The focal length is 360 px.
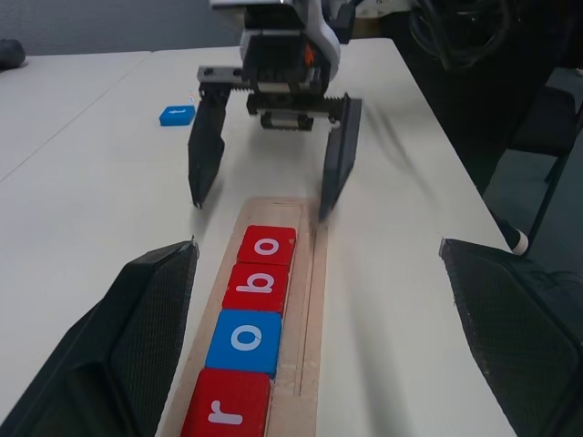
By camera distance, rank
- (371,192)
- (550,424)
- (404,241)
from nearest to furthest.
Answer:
(550,424) → (404,241) → (371,192)

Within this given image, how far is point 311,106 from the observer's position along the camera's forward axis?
0.229m

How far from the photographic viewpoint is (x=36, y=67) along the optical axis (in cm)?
55.9

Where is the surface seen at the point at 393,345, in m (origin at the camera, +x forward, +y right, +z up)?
(0.170, 0.048, -0.060)

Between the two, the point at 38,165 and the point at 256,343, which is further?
the point at 38,165

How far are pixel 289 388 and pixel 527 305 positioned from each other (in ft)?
0.363

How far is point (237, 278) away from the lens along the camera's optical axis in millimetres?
192

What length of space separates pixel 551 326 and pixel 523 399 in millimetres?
18

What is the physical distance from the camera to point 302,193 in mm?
264

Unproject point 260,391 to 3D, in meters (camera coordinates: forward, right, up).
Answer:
(0.144, -0.012, -0.070)

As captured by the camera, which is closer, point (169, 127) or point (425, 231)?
point (425, 231)

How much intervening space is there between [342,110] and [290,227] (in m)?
0.079

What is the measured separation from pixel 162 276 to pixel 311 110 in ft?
0.575

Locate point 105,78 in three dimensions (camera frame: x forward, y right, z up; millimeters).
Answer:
(496, -256, 194)

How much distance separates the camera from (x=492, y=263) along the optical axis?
7.8 centimetres

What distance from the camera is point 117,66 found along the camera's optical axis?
0.539 m

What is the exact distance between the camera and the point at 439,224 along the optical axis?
234mm

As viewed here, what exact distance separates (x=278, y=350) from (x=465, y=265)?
0.099 meters

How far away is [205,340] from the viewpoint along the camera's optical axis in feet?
0.556

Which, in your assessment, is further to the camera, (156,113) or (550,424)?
(156,113)

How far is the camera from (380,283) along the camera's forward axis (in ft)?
0.651

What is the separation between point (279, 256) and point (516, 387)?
0.141m

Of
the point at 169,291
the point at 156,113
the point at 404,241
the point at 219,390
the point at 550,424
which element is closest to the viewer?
the point at 550,424
